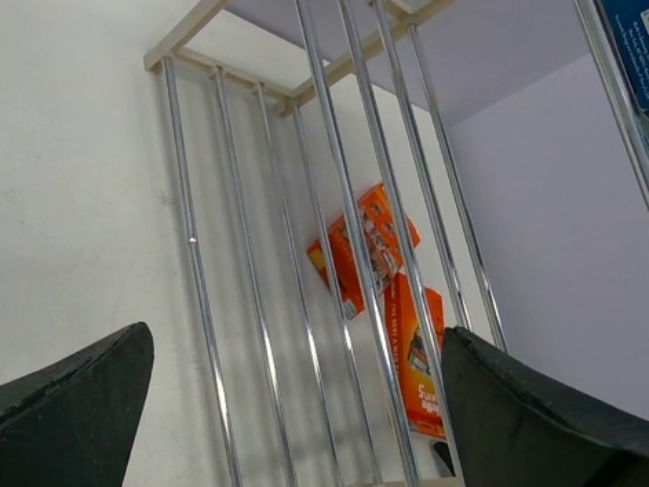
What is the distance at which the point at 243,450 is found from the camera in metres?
0.451

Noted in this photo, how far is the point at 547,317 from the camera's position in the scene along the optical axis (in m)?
0.925

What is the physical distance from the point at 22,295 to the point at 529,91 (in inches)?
35.23

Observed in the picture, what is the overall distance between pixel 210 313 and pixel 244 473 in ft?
0.452

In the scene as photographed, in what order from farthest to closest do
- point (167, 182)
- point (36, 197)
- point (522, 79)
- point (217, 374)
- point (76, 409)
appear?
1. point (522, 79)
2. point (167, 182)
3. point (217, 374)
4. point (36, 197)
5. point (76, 409)

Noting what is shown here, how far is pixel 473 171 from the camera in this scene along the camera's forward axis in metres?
1.037

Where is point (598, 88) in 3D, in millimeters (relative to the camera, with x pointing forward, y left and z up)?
(908, -452, 254)

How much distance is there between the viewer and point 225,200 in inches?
21.15

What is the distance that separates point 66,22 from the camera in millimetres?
469

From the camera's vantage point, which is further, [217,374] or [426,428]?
[426,428]

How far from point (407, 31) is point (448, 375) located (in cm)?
46.9

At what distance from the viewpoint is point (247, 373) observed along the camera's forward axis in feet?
1.590

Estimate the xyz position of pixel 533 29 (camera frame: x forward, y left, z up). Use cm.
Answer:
(83.0, -31.4, 32.0)

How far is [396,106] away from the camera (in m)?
0.902

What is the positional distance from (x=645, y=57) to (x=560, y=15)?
2.132 feet

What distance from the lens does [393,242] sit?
2.292 ft

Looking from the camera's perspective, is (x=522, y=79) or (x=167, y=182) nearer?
(x=167, y=182)

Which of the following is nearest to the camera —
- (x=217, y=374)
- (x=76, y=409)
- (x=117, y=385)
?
(x=76, y=409)

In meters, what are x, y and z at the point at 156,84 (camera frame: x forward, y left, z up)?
(0.522, 0.161, 0.151)

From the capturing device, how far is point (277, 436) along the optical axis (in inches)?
18.94

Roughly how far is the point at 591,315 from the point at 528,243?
16.0 centimetres

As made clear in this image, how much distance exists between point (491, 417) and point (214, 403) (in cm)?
37.7

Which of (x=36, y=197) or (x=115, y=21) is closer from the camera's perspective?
(x=36, y=197)
